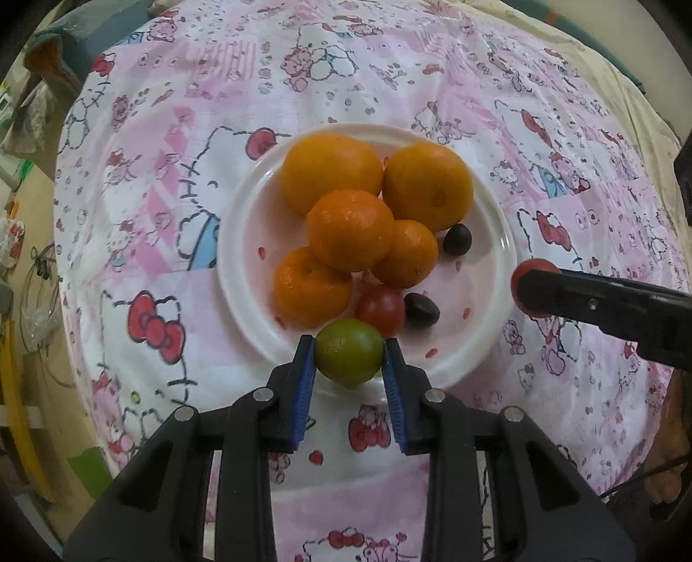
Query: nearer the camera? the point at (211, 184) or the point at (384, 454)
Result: The point at (384, 454)
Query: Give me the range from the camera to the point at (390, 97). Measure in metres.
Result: Approximately 0.226 meters
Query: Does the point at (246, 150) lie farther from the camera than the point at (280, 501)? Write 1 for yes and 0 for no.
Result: 1
